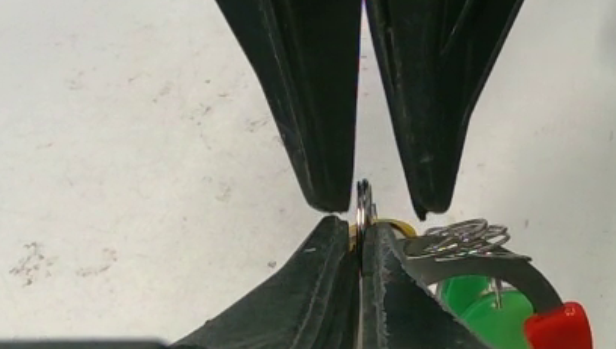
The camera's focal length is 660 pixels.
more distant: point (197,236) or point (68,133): point (68,133)
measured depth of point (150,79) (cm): 57.6
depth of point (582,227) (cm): 36.1
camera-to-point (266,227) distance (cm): 41.4
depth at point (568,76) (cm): 46.7
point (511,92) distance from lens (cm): 46.4
